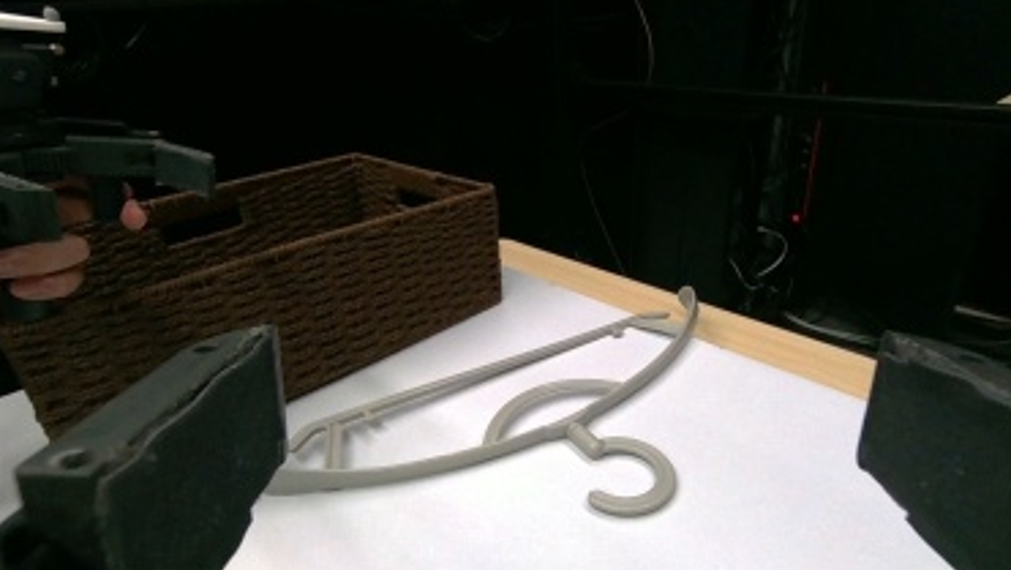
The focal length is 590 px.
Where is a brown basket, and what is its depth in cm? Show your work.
Position in the image: (352, 257)
Edges: (2, 351), (496, 235)
Size in the image = √((496 − 2)² + (351 − 235)²) = 507 px
Actual size ≈ 37.3 cm
Distance = focal length × actual size / size in the image = 590 × 37.3 / 507 = 43.4 cm
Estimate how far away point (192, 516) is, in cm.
6.8
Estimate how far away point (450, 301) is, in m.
0.556
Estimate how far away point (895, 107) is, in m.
0.926
